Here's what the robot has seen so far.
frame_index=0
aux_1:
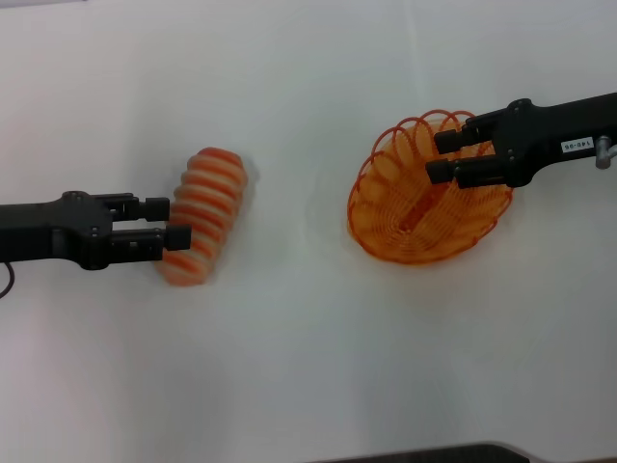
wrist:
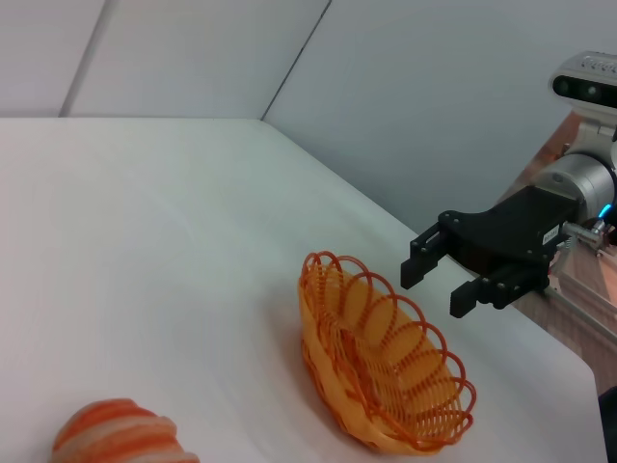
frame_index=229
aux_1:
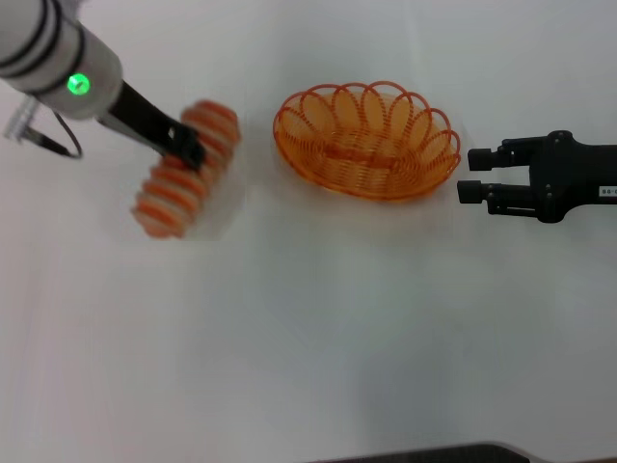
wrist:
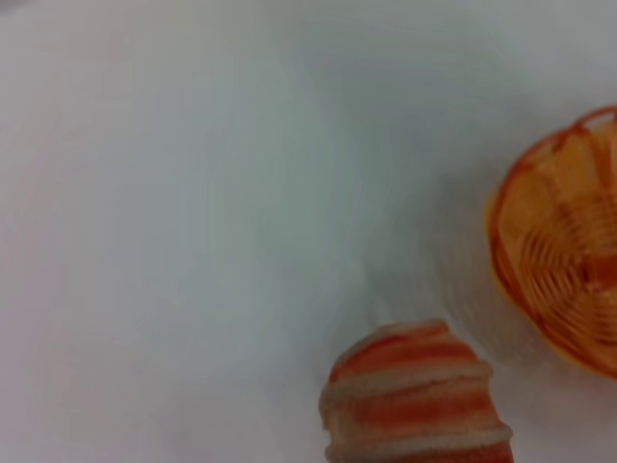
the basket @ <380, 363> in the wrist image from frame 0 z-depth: 47.6 centimeters
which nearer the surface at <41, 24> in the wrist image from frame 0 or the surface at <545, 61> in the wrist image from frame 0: the surface at <41, 24> in the wrist image from frame 0
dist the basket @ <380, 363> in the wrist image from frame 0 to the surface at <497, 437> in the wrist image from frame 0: 12.9 centimeters
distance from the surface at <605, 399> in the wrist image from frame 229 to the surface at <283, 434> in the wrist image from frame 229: 15.5 centimeters
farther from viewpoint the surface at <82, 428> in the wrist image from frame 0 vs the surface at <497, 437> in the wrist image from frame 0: the surface at <497, 437> in the wrist image from frame 0
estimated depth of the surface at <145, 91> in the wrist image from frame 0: 62.9 centimeters
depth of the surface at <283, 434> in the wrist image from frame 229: 25.8 centimeters
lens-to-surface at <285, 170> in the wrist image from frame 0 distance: 78.2 centimeters
